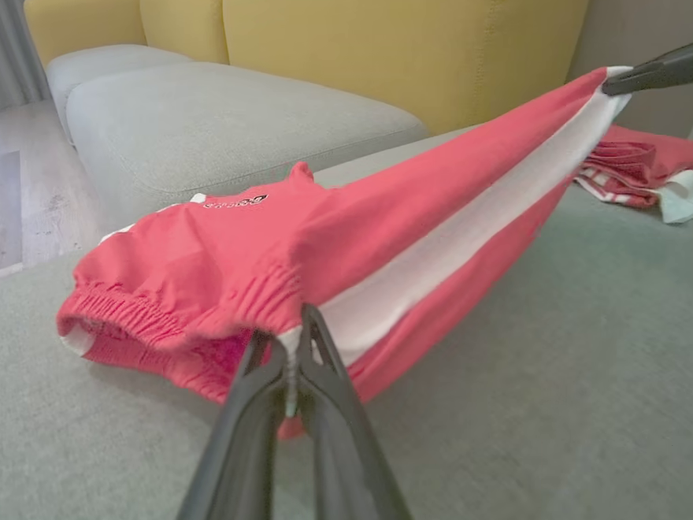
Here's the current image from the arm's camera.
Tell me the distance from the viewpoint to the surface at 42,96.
Its depth is about 103.5 in.
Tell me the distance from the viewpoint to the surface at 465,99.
Its depth is about 30.1 in.
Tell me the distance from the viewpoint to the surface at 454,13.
Its depth is about 28.2 in.
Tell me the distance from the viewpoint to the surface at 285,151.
Its depth is about 23.6 in.
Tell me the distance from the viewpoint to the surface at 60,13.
Its depth is about 76.6 in.
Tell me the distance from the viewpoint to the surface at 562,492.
Its depth is about 6.4 in.
